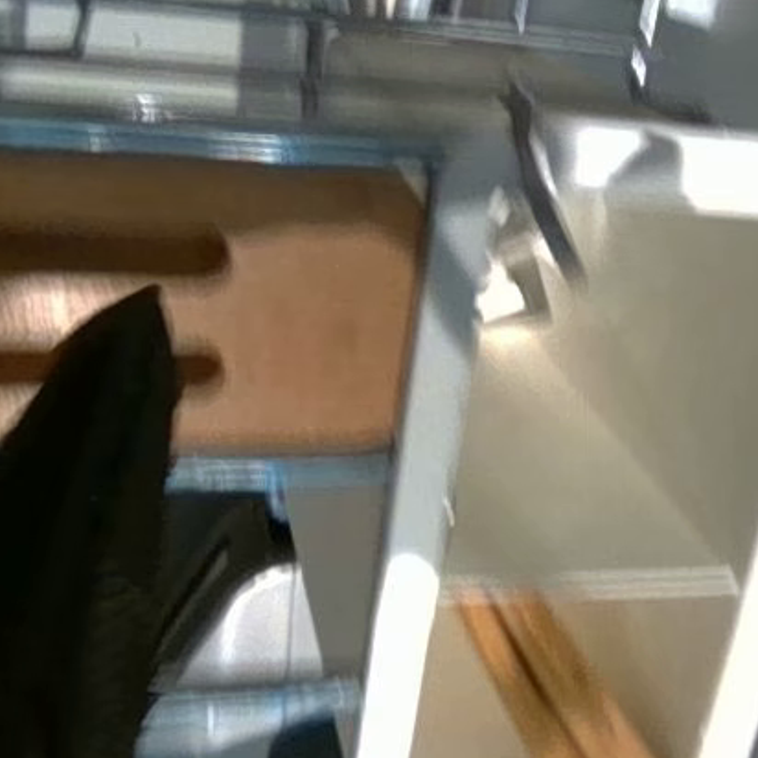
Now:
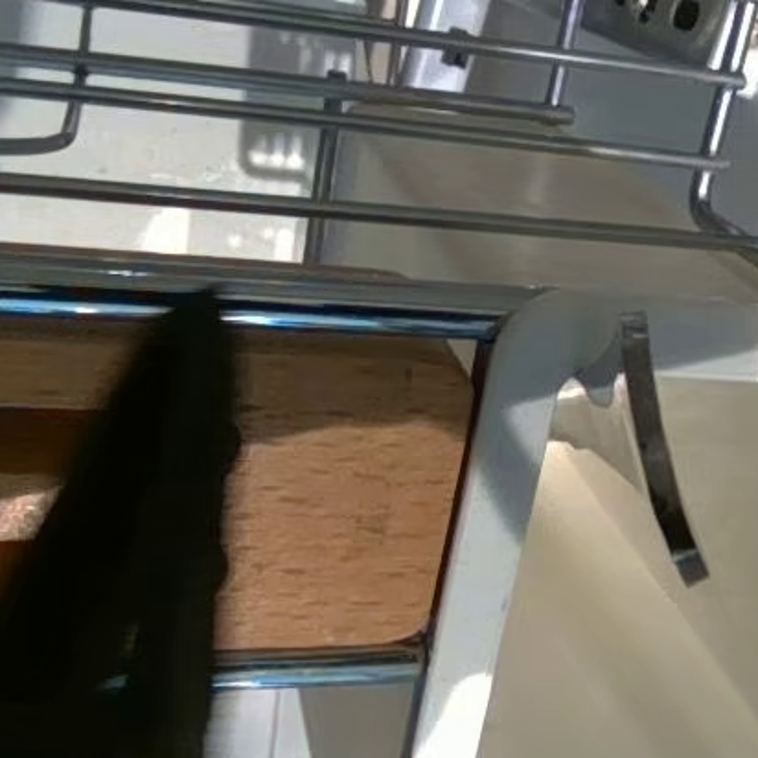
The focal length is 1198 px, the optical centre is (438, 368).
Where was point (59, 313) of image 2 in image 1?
[73, 151]
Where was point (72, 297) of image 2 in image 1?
[83, 127]
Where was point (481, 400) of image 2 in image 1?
[430, 226]
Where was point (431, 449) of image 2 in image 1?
[389, 268]
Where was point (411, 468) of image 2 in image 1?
[372, 282]
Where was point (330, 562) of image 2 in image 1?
[307, 365]
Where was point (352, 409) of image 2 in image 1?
[319, 229]
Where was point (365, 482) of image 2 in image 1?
[333, 294]
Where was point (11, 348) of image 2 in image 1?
[36, 172]
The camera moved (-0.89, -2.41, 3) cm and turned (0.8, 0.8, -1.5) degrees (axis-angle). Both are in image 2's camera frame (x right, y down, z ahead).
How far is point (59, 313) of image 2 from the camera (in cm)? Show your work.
Match in image 1: (73, 151)
Lens distortion: small
Corrected for the turn = (73, 151) rotated by (-0.8, -0.8, 1.5) degrees = (61, 158)
Disparity in y = 158 − 313 = -155 px
Pixels from centre = 158 − 368 = -210 px
Depth = (focal length × move down − pixels from centre × move ahead) / disparity = (1198 × (-2.41) − (-210) × 3) / (-155) = (-2887.18 − (-630)) / (-155) = -2257.18 / (-155) = 14.6 cm
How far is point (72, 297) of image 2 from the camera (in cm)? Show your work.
Match in image 1: (83, 127)
Lens distortion: small
Corrected for the turn = (83, 127) rotated by (-0.8, -0.8, 1.5) degrees = (72, 134)
Disparity in y = 134 − 297 = -163 px
Pixels from centre = 134 − 368 = -234 px
Depth = (focal length × move down − pixels from centre × move ahead) / disparity = (1198 × (-2.41) − (-234) × 3) / (-163) = (-2887.18 − (-702)) / (-163) = -2185.18 / (-163) = 13.4 cm
